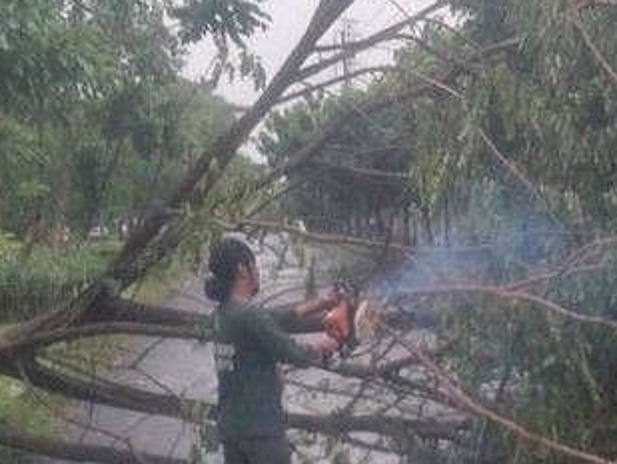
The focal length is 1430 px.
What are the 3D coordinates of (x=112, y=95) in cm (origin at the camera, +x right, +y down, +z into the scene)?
(-199, -139, 1471)

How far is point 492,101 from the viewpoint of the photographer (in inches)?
291

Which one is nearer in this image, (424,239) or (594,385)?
(594,385)

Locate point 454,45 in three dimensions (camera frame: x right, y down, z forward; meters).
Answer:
(0.85, -1.09, 8.32)

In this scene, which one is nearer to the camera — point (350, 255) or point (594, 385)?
point (594, 385)

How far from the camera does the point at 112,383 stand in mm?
9577

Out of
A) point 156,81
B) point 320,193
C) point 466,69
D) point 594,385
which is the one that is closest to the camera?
point 594,385

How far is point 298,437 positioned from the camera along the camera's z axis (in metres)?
7.95

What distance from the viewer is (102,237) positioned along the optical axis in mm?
35276

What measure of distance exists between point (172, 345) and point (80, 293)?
900cm

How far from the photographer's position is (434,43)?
825 cm

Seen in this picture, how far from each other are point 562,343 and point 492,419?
474mm

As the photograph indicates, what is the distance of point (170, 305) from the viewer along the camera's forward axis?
34.1 ft

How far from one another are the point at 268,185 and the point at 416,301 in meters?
1.41

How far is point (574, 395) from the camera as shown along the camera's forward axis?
660cm

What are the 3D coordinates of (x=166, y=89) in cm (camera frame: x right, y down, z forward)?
(-165, -166, 1678)

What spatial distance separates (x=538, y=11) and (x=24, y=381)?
4403 millimetres

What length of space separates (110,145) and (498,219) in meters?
15.4

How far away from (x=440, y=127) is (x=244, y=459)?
84.4 inches

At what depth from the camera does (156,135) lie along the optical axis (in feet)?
46.2

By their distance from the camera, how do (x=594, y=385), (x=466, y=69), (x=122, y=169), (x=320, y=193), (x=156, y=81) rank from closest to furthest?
(x=594, y=385) → (x=466, y=69) → (x=320, y=193) → (x=156, y=81) → (x=122, y=169)

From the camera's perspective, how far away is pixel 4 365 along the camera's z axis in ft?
32.1

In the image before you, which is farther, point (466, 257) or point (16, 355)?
point (16, 355)
